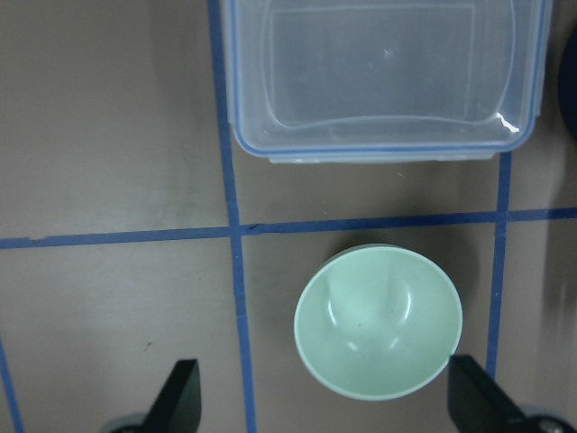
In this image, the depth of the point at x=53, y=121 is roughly 361 millimeters.
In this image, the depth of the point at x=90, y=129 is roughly 362 millimeters.
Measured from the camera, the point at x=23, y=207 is 380 millimeters away.
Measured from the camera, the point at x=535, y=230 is 374 millimeters away.
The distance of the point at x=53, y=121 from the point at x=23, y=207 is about 85 millimeters.
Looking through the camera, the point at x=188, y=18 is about 339 millimeters away.
